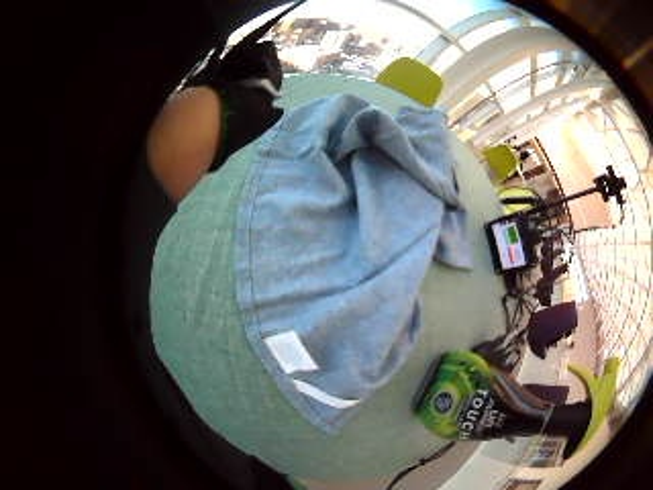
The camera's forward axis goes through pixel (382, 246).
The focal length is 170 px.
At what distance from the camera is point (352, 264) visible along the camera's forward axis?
6.29 inches

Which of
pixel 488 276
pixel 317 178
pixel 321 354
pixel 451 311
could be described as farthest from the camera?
pixel 488 276

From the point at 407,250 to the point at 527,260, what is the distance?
0.31 m

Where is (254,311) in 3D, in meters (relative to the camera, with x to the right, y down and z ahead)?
(-0.111, 0.055, 0.109)

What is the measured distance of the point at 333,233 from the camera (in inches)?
6.53

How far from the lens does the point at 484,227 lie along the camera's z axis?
0.35 metres

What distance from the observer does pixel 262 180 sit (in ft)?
0.46

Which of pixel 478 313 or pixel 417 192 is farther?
pixel 478 313

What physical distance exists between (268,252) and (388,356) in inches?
5.85

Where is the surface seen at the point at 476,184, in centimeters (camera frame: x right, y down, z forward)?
(26.5, -17.6, 40.5)

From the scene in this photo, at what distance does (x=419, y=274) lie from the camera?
148 millimetres

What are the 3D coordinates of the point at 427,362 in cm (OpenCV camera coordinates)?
(6.0, 15.4, 18.4)

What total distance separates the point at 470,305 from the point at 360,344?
215mm

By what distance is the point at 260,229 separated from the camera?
128 mm

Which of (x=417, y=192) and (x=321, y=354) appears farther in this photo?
(x=417, y=192)

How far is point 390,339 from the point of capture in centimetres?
12.9

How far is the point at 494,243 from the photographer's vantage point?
33.8 cm

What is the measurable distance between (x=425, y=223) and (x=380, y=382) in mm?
163

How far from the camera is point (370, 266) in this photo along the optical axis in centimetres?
15.1

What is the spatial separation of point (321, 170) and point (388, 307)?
14.9 cm

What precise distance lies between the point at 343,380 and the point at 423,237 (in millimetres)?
155

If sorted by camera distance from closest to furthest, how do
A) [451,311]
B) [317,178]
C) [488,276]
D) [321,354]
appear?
[321,354], [317,178], [451,311], [488,276]

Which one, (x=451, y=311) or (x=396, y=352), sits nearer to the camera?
(x=396, y=352)
